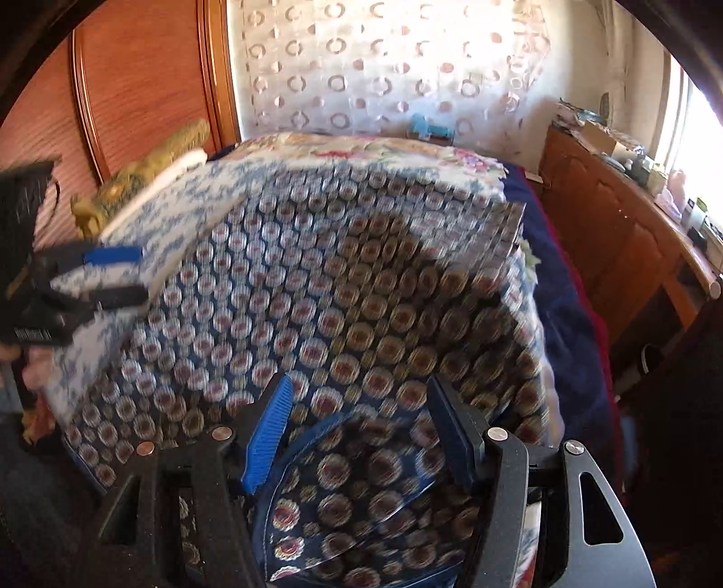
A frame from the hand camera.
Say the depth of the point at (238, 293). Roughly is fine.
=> About 8 in.
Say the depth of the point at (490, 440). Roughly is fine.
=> About 3 in.
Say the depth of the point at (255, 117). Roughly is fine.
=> About 71 in.
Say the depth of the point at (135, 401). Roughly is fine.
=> About 5 in.
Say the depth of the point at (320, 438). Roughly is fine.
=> About 5 in.
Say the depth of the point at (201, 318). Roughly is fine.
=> About 7 in.
